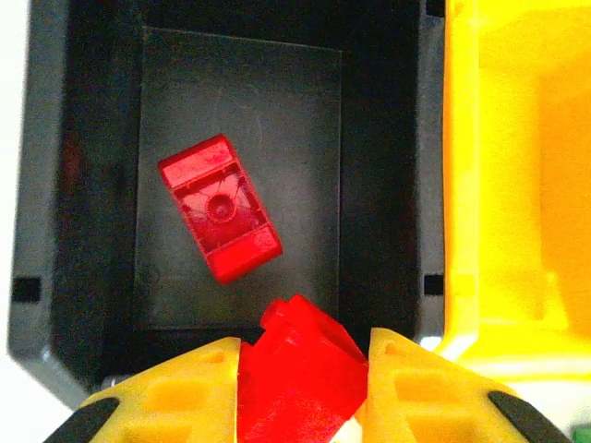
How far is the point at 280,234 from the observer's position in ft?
0.587

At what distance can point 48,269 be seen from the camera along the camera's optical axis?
0.092 m

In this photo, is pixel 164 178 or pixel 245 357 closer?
pixel 245 357

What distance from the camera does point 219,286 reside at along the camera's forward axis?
6.80 inches

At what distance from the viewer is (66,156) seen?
0.097 meters

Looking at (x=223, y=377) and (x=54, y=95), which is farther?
(x=54, y=95)

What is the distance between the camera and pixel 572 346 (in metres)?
0.167

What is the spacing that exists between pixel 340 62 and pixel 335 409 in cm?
16.4

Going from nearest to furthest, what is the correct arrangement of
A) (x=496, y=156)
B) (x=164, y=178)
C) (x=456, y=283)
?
1. (x=456, y=283)
2. (x=164, y=178)
3. (x=496, y=156)

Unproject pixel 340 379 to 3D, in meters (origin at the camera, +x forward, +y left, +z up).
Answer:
(0.083, -0.010, -0.037)

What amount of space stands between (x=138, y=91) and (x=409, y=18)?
119mm

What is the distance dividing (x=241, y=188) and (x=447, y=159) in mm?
83

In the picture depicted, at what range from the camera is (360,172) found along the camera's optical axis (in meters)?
0.160

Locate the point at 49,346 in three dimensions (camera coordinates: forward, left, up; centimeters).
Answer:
(9.3, 6.4, -3.2)

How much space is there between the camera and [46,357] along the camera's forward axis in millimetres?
93

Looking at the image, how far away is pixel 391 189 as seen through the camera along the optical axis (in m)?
0.130

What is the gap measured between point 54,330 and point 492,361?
0.161 metres
